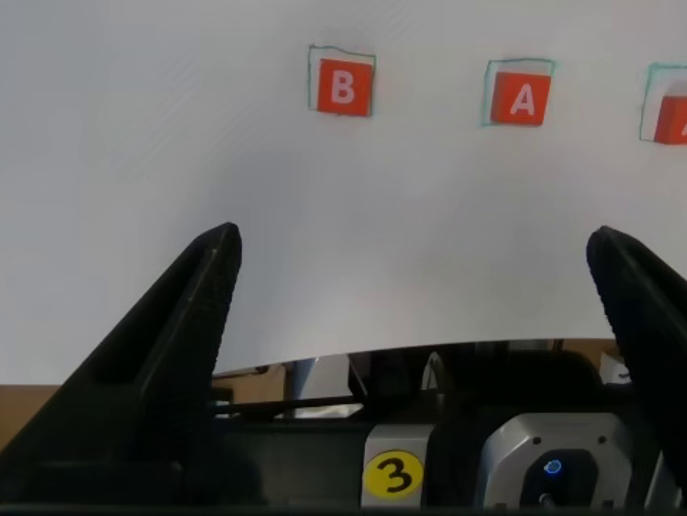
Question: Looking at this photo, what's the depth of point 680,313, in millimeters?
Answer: 87

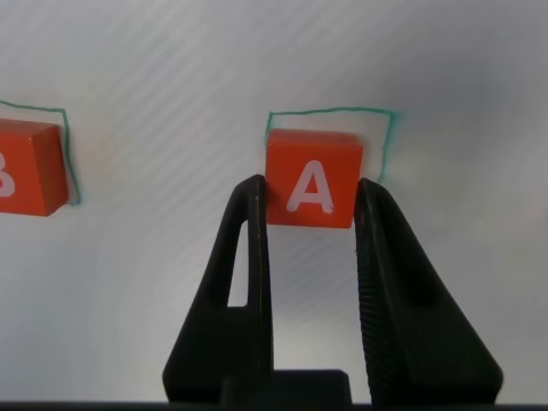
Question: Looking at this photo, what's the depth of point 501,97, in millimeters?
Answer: 120

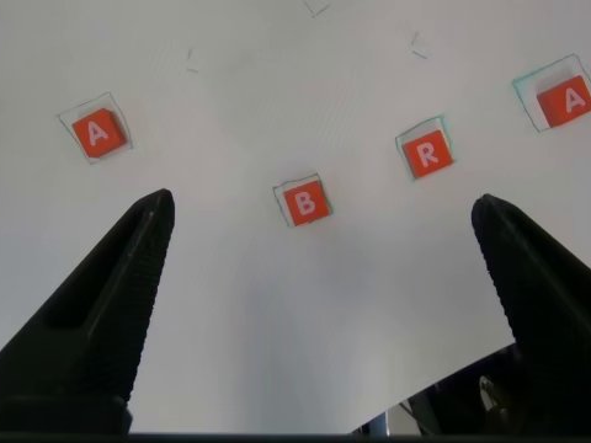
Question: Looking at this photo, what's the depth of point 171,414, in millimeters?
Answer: 347

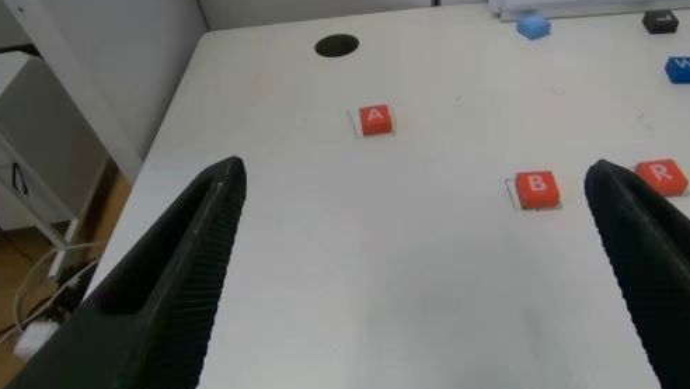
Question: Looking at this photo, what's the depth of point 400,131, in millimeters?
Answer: 464

